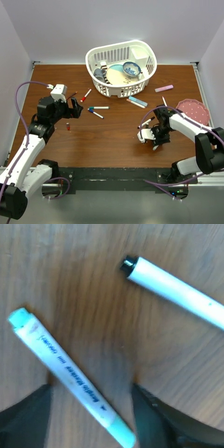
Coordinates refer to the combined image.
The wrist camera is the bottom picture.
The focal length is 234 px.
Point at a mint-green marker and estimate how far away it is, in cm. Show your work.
Location: (67, 375)
Edges: (65, 385), (82, 371)
Size in the image = √((82 − 65)² + (385 − 371)²) = 22 px
True size ≈ 1.3 cm
Distance from the camera = focal length × true size / size in the image = 234 × 1.3 / 22 = 13.8 cm
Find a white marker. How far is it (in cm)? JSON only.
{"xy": [189, 297], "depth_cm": 10.5}
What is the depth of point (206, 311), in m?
0.108
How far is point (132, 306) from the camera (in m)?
0.118
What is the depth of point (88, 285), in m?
0.113
